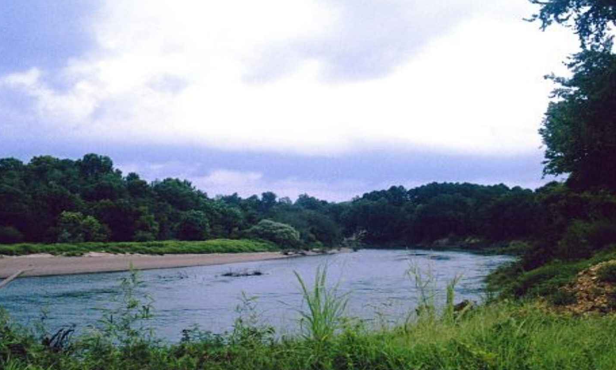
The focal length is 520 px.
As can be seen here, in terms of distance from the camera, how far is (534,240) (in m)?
21.6

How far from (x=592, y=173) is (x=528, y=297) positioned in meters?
11.3

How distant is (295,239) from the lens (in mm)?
75704

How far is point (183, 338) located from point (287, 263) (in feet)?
128

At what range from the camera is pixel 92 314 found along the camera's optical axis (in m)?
12.8

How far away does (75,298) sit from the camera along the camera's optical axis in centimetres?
1678

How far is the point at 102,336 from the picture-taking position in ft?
20.7

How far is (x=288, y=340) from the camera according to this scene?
5.97 metres

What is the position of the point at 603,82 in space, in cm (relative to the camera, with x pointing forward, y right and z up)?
(1339, 756, 262)

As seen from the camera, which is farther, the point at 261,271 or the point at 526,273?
the point at 261,271

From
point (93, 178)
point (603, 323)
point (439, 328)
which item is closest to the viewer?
point (439, 328)

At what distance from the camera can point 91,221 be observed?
159ft

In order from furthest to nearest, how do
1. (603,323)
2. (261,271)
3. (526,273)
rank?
(261,271)
(526,273)
(603,323)

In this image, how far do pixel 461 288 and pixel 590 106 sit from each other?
804 centimetres

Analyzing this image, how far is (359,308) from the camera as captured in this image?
13.2m

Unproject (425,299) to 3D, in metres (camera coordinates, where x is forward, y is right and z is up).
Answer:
(6.18, 1.40, -1.36)

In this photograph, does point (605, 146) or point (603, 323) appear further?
point (605, 146)

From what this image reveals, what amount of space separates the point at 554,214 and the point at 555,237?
2517 mm

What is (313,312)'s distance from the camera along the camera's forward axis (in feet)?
17.3

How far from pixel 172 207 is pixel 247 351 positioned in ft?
212

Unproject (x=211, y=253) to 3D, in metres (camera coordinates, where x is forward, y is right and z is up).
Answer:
(55.19, -10.20, -7.31)

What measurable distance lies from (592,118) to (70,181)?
6086 centimetres
